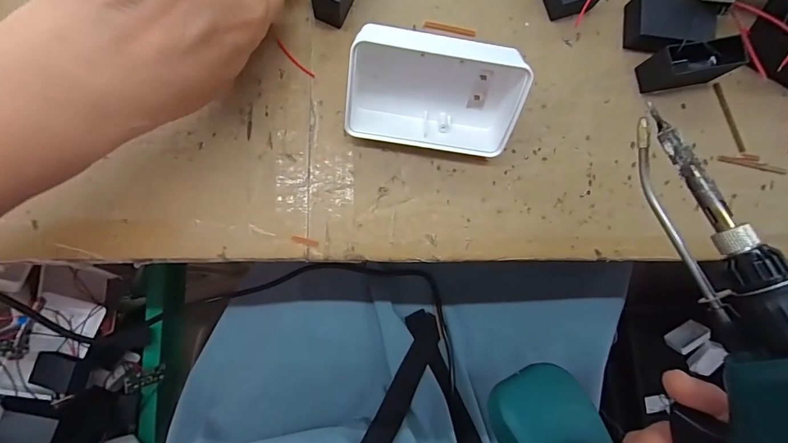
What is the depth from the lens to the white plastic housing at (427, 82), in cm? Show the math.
Edges: (348, 73), (524, 103)
Physical size parallel to the image plane ≈ 9.7 cm
Size in pixels = √((524 − 348)² + (103 − 73)²) = 179 px
Focal length ≈ 420 px
Distance from the camera = focal length × physical size / size in pixels = 420 × 9.7 / 179 = 22.8 cm
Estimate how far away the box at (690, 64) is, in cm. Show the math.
Edges: (635, 73), (746, 54)
Physical size parallel to the image plane ≈ 6.8 cm
Size in pixels = √((746 − 635)² + (73 − 54)²) = 113 px
Distance from the camera = focal length × physical size / size in pixels = 420 × 6.8 / 113 = 25.3 cm
